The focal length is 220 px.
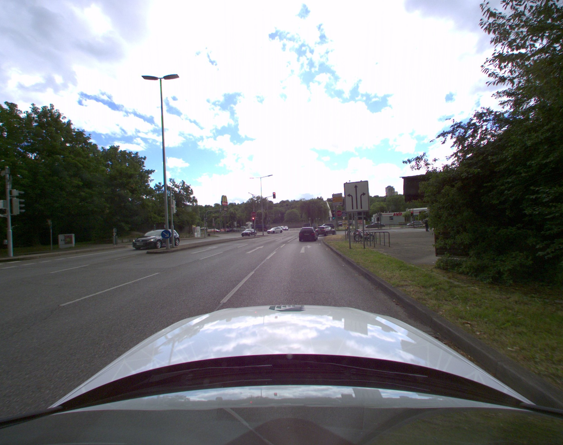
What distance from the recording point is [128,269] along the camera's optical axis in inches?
323

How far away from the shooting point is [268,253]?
471 inches

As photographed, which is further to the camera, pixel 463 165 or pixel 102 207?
pixel 102 207

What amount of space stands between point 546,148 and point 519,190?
2.76 feet

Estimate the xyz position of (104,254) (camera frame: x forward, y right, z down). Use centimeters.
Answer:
(1313, -1065, 194)

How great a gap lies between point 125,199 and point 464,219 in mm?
31884

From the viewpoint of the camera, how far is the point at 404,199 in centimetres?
730

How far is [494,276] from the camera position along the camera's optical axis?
4.71 metres

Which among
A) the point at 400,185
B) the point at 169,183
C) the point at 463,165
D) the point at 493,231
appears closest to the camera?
the point at 493,231

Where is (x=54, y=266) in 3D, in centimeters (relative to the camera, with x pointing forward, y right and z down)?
(946, -981, 187)

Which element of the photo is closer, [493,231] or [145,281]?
[493,231]

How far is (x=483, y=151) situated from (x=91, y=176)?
1283 inches

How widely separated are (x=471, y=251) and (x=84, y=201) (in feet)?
114

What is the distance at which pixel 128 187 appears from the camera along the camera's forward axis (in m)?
27.9

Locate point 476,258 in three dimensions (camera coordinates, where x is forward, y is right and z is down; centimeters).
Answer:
(497, 454, 84)

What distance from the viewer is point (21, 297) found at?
5.09m

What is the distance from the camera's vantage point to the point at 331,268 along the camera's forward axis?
293 inches

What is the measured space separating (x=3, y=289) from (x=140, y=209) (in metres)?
26.9

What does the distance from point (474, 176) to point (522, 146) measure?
53.0 inches

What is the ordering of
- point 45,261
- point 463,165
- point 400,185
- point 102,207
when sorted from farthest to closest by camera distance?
point 102,207 → point 45,261 → point 400,185 → point 463,165

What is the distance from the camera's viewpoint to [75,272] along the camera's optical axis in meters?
8.14

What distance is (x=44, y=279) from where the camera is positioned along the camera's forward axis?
7060 mm
